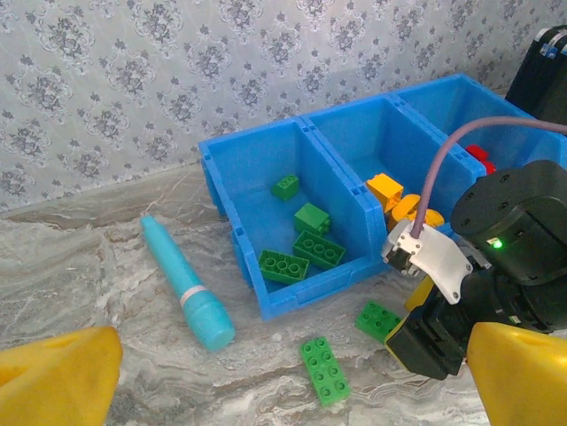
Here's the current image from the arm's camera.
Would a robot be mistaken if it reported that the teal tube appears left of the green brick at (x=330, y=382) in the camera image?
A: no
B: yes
A
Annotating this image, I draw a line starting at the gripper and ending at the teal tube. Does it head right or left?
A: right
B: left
B
